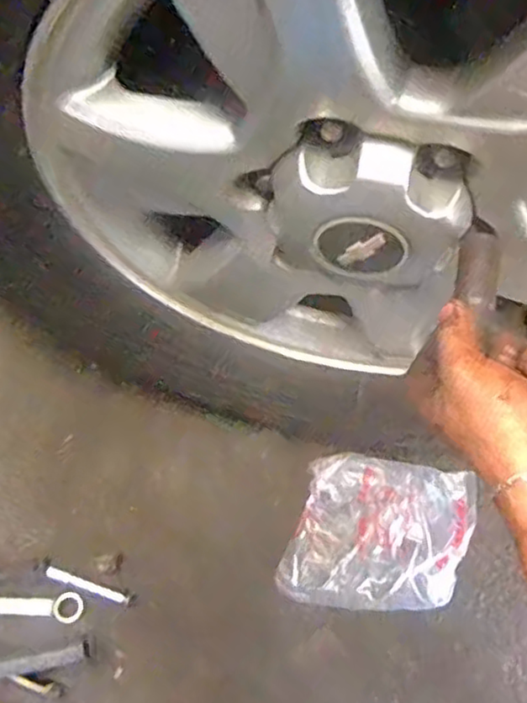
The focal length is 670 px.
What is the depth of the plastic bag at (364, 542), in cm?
68.9
